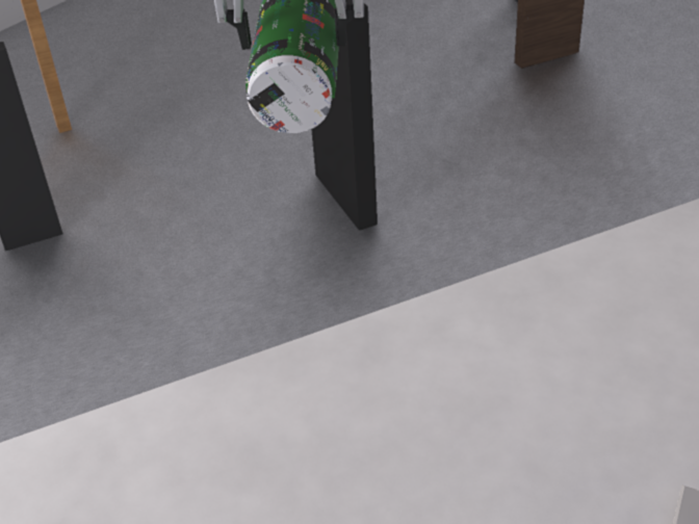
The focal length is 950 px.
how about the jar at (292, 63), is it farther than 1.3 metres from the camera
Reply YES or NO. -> NO
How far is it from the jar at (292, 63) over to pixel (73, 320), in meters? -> 1.61
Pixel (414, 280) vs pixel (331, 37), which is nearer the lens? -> pixel (331, 37)
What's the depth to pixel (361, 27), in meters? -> 2.13
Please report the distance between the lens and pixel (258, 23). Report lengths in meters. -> 0.90
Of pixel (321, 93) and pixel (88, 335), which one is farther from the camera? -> pixel (88, 335)
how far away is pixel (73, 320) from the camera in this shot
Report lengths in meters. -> 2.27
